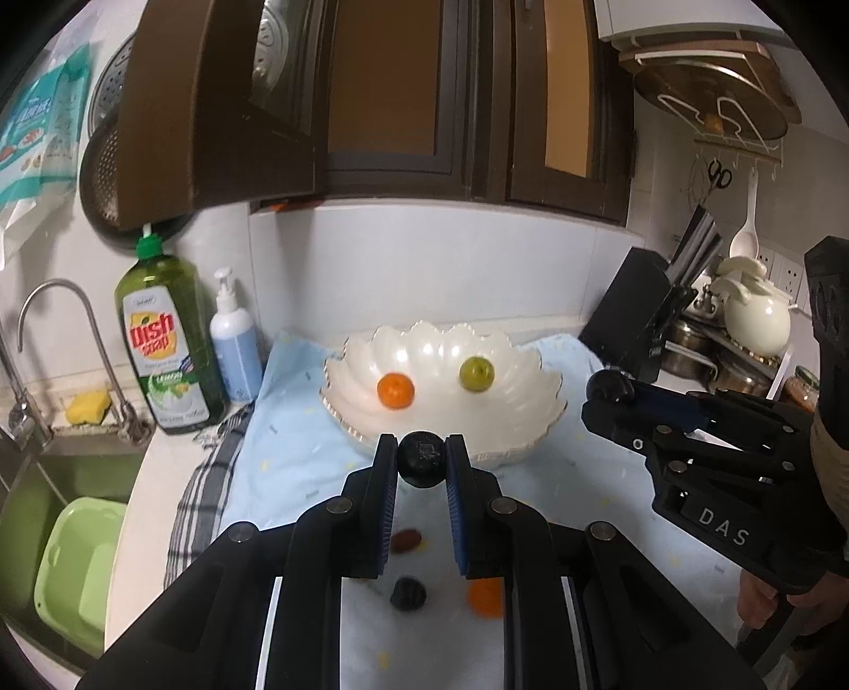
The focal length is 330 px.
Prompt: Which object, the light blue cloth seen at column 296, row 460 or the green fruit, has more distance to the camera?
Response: The green fruit

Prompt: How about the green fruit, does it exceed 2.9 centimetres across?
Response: Yes

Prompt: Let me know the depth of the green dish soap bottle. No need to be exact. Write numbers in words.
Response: Twenty-six centimetres

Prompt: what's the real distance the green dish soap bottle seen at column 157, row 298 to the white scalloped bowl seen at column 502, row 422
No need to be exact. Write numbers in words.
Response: Forty-three centimetres

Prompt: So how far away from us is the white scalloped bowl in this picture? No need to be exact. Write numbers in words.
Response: Thirty-nine centimetres

